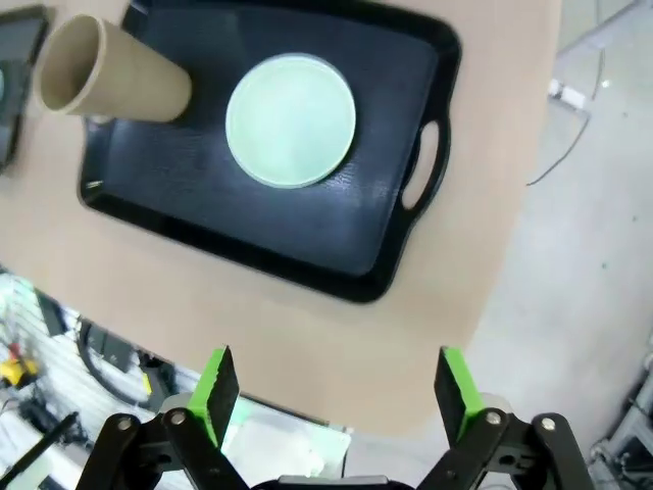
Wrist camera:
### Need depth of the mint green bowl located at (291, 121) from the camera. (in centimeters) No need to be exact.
around 31 cm

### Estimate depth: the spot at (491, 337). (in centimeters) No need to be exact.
around 131 cm

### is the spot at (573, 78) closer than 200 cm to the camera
yes

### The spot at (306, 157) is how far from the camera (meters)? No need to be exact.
around 0.31 m

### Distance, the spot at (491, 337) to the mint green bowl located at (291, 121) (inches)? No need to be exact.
around 50 in

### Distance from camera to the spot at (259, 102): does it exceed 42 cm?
no

